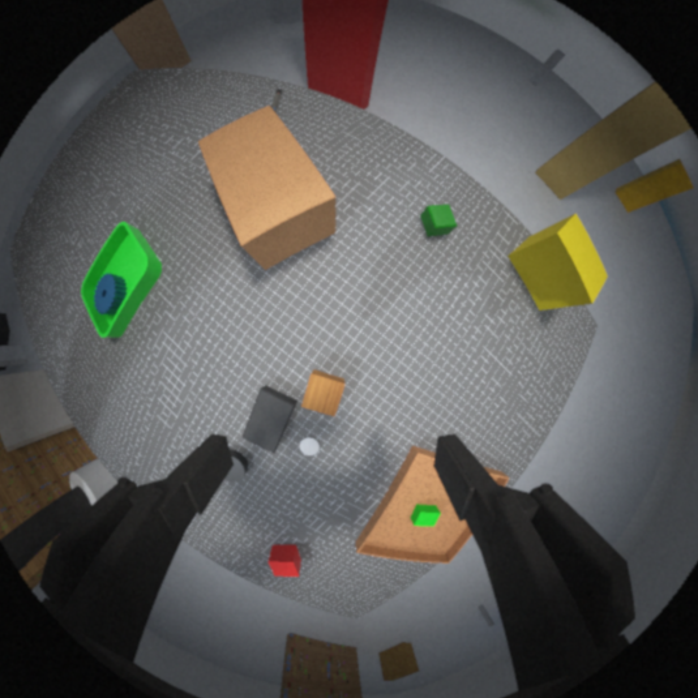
<question>Is the tray at x=398, y=519 out past 5 inches from the camera? Format: JSON</question>
<answer>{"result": true}</answer>
<question>Is the cube at x=324, y=393 out past 3 inches from the camera? Format: JSON</question>
<answer>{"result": true}</answer>
<question>How far away does the coin at x=309, y=446 sit from the point where this was shot, in inches? Format: JSON</question>
<answer>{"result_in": 8.7}</answer>
<question>How far away from the viewer does the cap at x=239, y=467 sit, in inches? Format: JSON</question>
<answer>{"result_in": 8.1}</answer>
